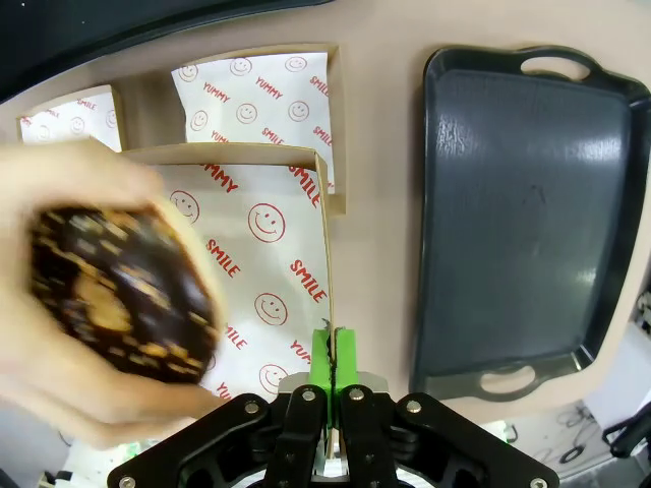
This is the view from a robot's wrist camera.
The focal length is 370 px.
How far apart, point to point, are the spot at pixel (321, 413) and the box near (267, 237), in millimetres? 69 millimetres
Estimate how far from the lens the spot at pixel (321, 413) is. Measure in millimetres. 98 millimetres
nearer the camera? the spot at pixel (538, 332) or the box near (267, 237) the box near (267, 237)
